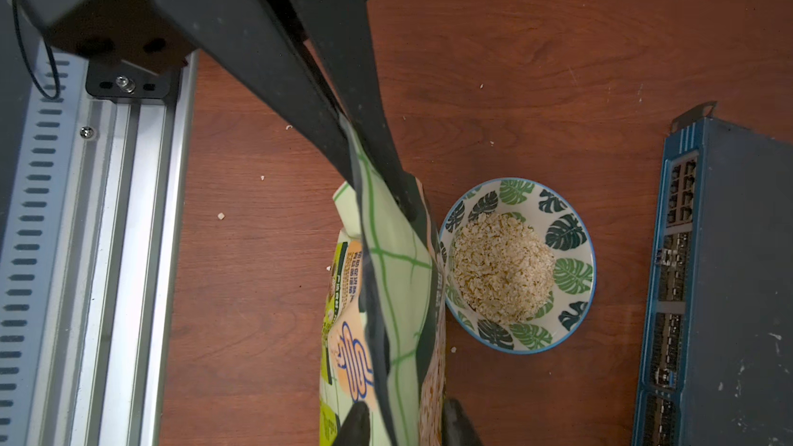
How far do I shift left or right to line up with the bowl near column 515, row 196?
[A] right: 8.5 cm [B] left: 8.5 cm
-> [A]
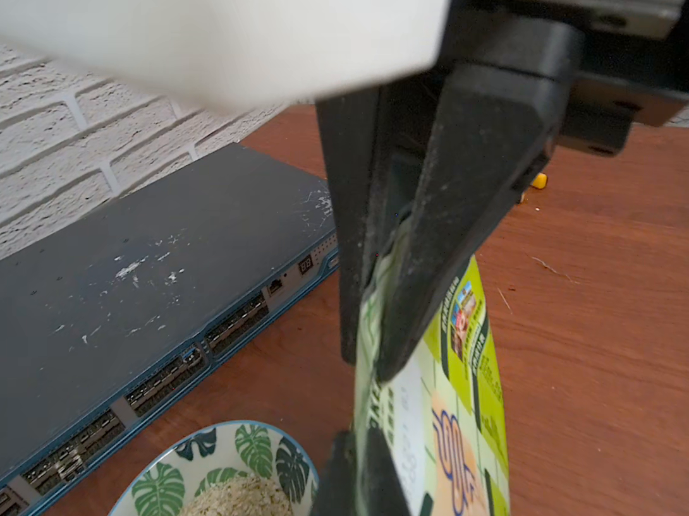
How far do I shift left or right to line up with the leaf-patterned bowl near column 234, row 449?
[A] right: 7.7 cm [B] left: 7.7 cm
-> [B]
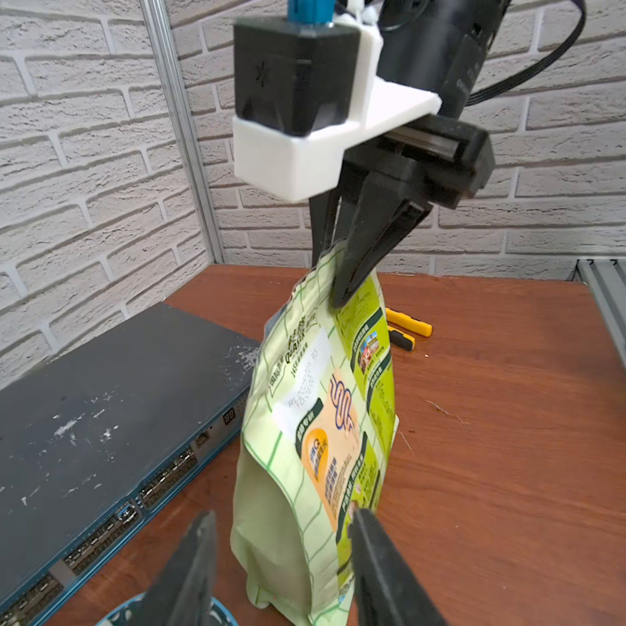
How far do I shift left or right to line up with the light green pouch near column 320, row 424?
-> right: 1.8 cm
